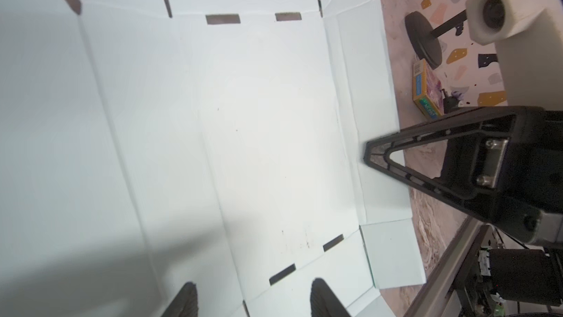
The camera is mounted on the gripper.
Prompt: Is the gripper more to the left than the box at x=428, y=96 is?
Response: Yes.

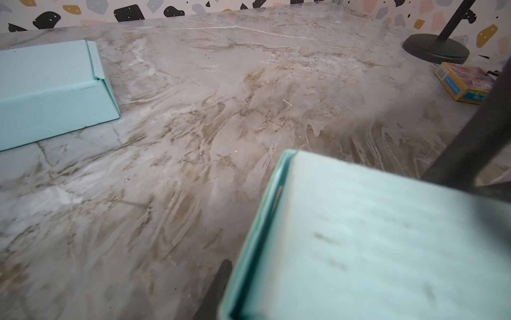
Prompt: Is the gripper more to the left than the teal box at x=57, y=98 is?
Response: No.

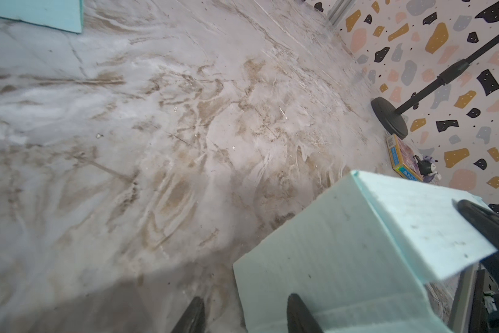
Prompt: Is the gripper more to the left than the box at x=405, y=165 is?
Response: Yes.

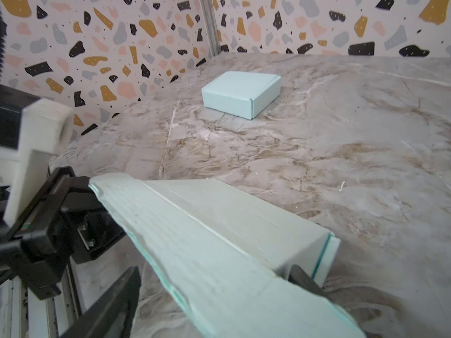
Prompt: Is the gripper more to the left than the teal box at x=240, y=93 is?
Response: Yes.

